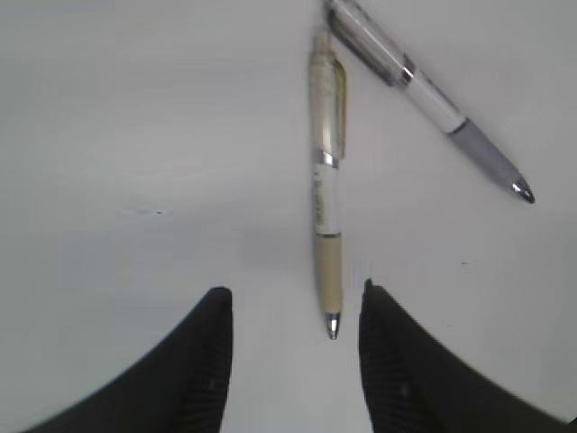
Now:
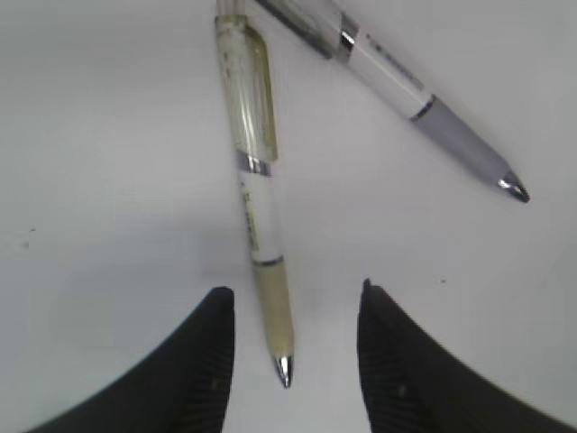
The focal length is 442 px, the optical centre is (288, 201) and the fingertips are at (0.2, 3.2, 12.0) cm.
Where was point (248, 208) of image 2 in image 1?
[318, 192]
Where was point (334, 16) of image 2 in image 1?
[398, 57]
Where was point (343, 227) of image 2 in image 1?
[388, 215]
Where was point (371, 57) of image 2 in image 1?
[424, 87]
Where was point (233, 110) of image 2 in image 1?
[316, 119]
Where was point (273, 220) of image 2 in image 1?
[337, 203]
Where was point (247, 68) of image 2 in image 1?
[332, 89]
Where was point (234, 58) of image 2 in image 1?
[324, 81]
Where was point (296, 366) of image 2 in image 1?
[342, 321]
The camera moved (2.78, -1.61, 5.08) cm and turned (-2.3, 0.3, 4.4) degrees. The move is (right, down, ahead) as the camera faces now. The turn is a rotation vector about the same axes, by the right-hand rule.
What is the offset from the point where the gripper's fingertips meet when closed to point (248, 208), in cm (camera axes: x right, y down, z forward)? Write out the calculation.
Same point in image 1: (318, 192)
Lens distortion: small
With the camera's turn undone = (318, 192) rotated by (2.3, -0.3, -4.4) degrees = (314, 172)
Disparity in x = 314 - 248 = 66 px
Pixels from centre = 314 - 288 = 26 px
Depth = (focal length * move right - pixels from centre * move ahead) / disparity = (442 * 2.78 - 26 * 5.08) / 66 = (1228.76 - 132.08) / 66 = 1096.68 / 66 = 16.6 cm
Right of the camera = (x - centre x) * depth / focal length = (248 - 288) * 16.6 / 442 = -1.5 cm
Down from the camera = (y - centre y) * depth / focal length = (208 - 201) * 16.6 / 442 = 0.3 cm
Offset = (right, down, depth) - fingertips = (-1.5, 0.3, 16.6) - (0.2, 3.2, 12.0) = (-1.7, -2.9, 4.6) cm
Between the fingers? no
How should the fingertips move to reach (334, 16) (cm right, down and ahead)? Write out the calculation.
Same point in image 1: (398, 57)
Lens distortion: small
With the camera's turn undone = (398, 57) rotated by (2.3, -0.3, -4.4) degrees = (385, 29)
Disparity in x = 385 - 334 = 51 px
Pixels from centre = 385 - 288 = 97 px
Depth = (focal length * move right - pixels from centre * move ahead) / disparity = (442 * 2.78 - 97 * 5.08) / 51 = (1228.76 - 492.76) / 51 = 736 / 51 = 14.4 cm
Right of the camera = (x - centre x) * depth / focal length = (334 - 288) * 14.4 / 442 = 1.5 cm
Down from the camera = (y - centre y) * depth / focal length = (16 - 201) * 14.4 / 442 = -6.0 cm
Offset = (right, down, depth) - fingertips = (1.5, -6.0, 14.4) - (0.2, 3.2, 12.0) = (1.3, -9.2, 2.4) cm
Between the fingers? no
